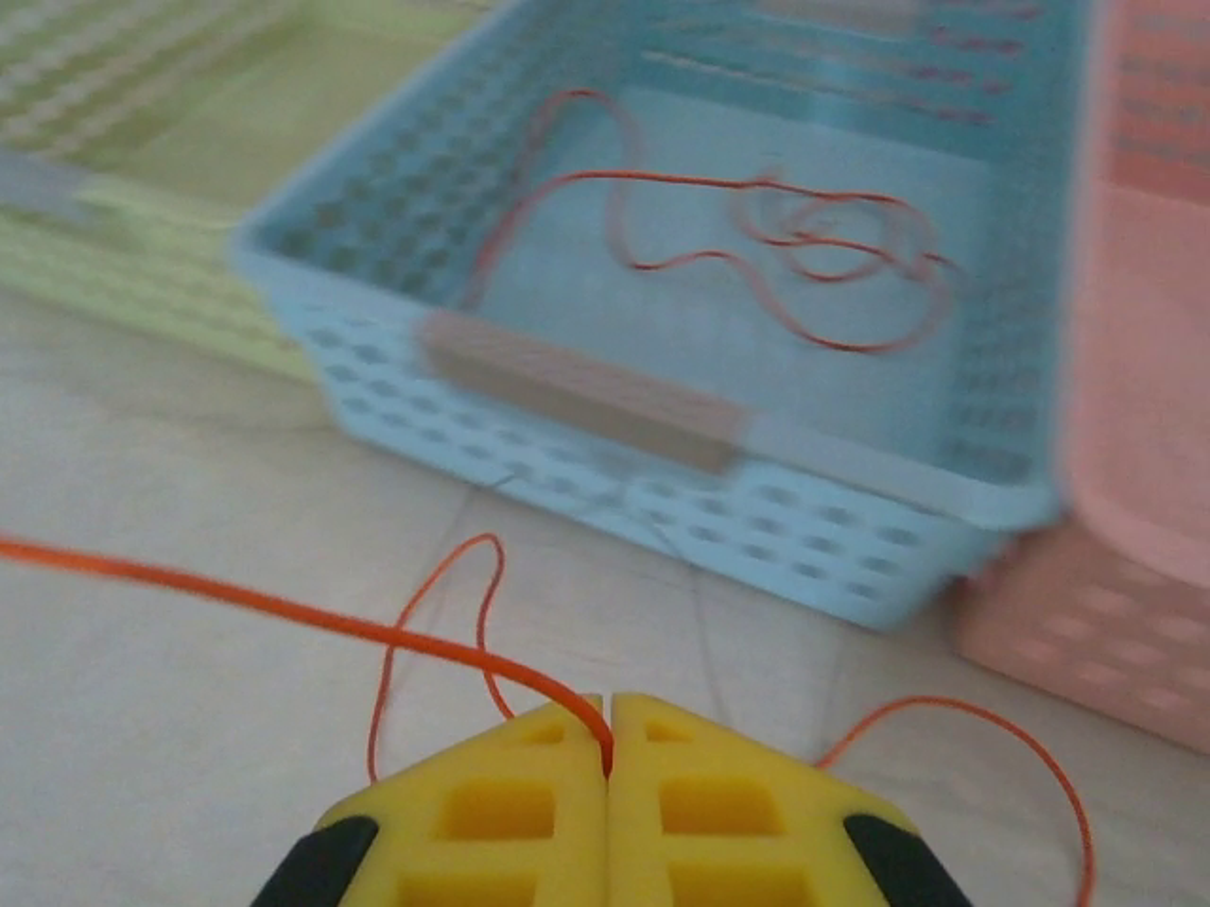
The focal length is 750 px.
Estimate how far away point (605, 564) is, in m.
0.231
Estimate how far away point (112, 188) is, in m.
0.213
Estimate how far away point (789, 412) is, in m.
0.263
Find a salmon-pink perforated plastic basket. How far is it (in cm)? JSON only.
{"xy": [1093, 615], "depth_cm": 16.4}
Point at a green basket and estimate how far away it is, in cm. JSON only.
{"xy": [154, 114], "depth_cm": 37.7}
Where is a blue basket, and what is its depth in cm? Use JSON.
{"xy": [645, 407], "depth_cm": 15.9}
